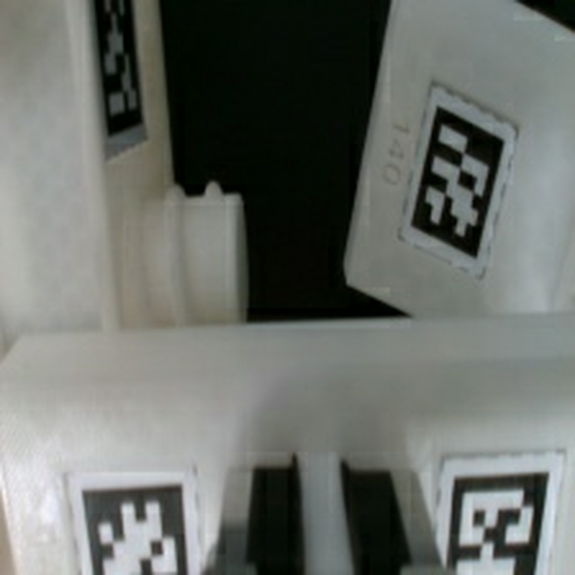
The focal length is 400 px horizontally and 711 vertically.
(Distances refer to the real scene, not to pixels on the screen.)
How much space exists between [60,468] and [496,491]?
0.081 m

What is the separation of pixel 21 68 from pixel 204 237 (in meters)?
0.068

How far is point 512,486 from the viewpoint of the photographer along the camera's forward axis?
0.250 ft

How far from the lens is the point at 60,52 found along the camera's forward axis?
0.383ft

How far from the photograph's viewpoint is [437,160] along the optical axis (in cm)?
11.7

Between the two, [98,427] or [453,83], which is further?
[453,83]

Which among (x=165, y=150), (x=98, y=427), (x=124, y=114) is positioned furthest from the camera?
(x=165, y=150)

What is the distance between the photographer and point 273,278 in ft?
0.438

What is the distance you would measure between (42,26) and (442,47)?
113 millimetres

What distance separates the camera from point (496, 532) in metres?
0.078

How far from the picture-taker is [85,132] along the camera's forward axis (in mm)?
83

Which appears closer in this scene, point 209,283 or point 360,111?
point 209,283

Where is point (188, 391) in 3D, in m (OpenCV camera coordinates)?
(-0.018, 0.011, 0.073)

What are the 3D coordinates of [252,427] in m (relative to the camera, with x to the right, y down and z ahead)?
(-0.007, 0.015, 0.074)

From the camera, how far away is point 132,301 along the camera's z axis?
93 millimetres

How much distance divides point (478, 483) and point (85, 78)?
8.8 cm

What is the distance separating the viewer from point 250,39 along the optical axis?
0.122m

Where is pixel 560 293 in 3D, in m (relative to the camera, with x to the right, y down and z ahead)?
(0.080, 0.002, 0.120)

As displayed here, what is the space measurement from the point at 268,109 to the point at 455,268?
0.063 meters

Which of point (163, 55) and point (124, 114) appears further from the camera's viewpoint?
point (163, 55)

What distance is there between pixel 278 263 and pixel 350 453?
0.209 feet

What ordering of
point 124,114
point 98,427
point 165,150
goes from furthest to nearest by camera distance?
point 165,150 → point 124,114 → point 98,427

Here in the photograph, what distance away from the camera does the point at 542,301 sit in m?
0.123
